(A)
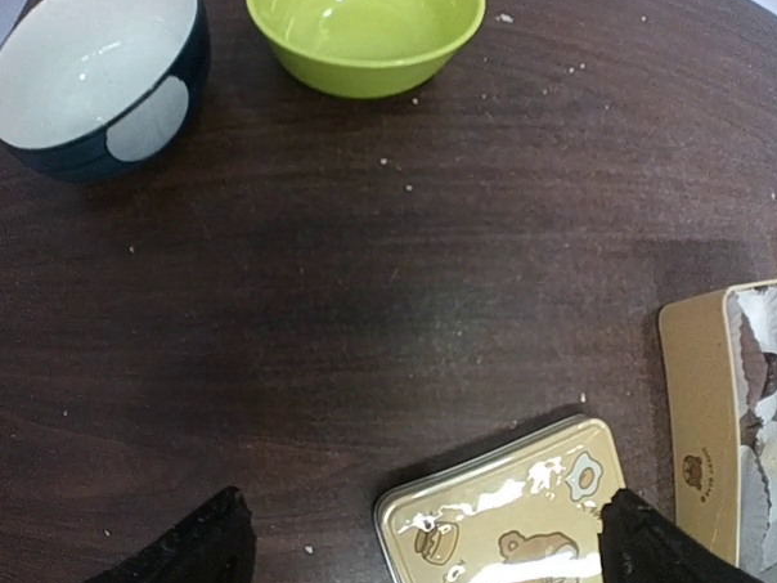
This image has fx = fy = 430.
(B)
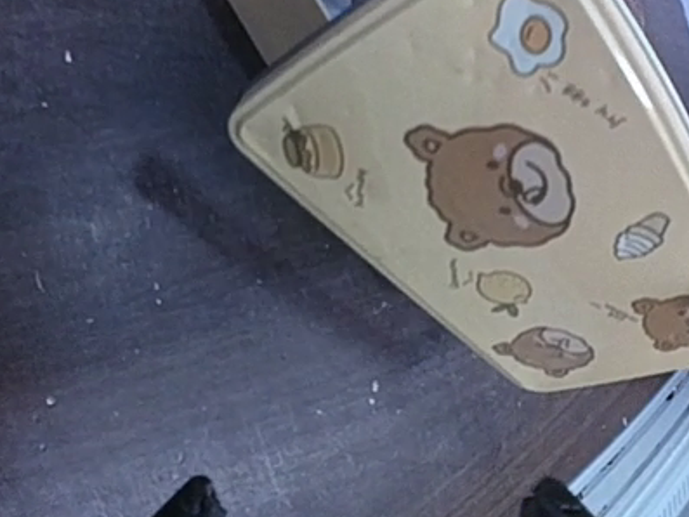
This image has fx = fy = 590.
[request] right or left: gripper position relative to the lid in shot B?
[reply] Left
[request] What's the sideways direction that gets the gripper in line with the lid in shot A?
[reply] Right
